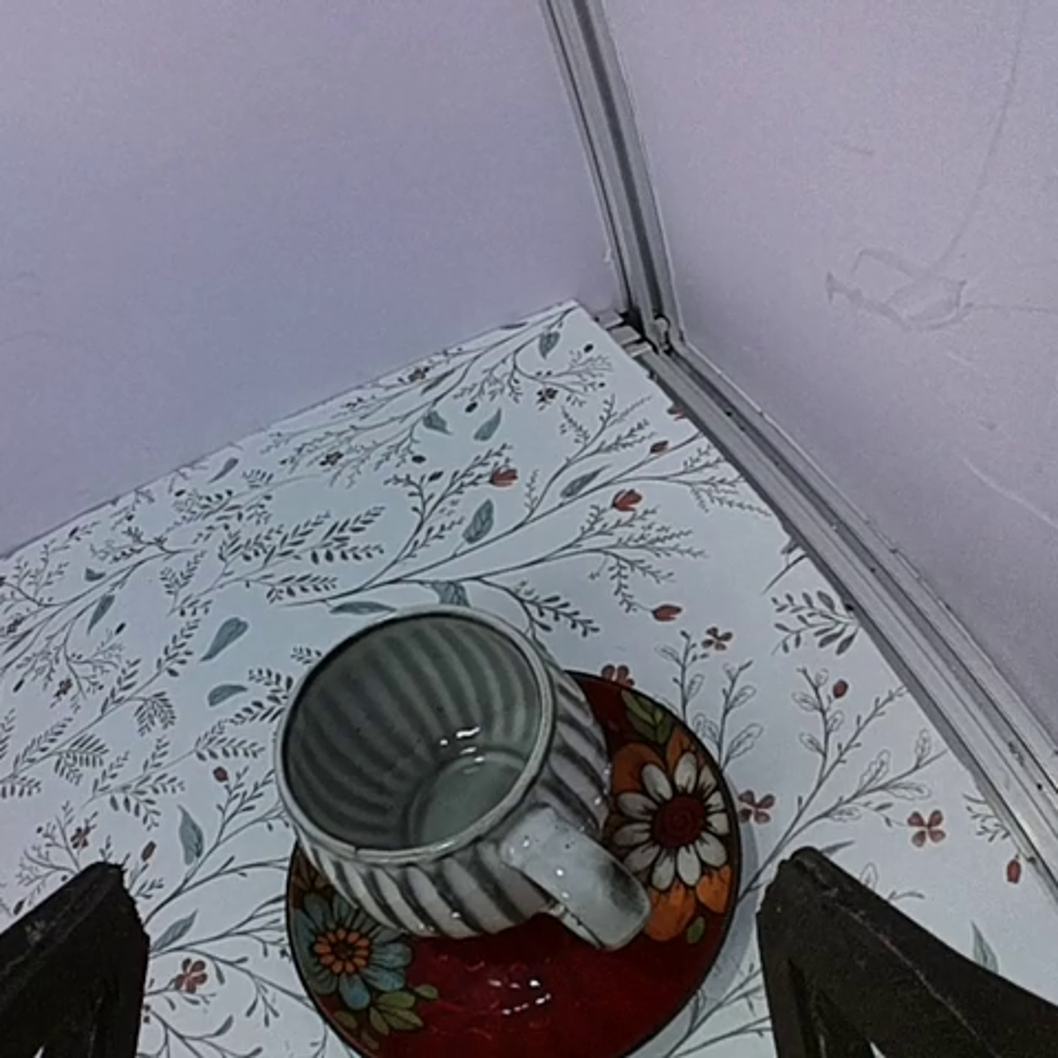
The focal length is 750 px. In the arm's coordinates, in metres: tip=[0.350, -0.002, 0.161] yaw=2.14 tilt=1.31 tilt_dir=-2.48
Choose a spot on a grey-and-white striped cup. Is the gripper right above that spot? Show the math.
Grey-and-white striped cup: at (441, 750)
Where the gripper would land: (605, 1042)
Gap right in the picture ≈ -0.047 m
Gap up in the picture ≈ 0.112 m
Picture right, in the arm's axes = (cos(yaw), sin(yaw)) = (cos(2.14), sin(2.14)) = (-0.539, 0.842)
Picture up, in the arm's axes = (-sin(yaw), cos(yaw)) = (-0.842, -0.539)
Move = gap right × picture right + gap up × picture up = -0.047 × (-0.539, 0.842) + 0.112 × (-0.842, -0.539) = (-0.069, -0.100) m
New position = tip + move = (0.350, -0.002) + (-0.069, -0.100) = (0.281, -0.102) m
Length of the move = √((-0.069)² + (-0.100)²) = 0.121 m
Lined up (within 0.02 m)? 0.121 ≥ 0.02, so no
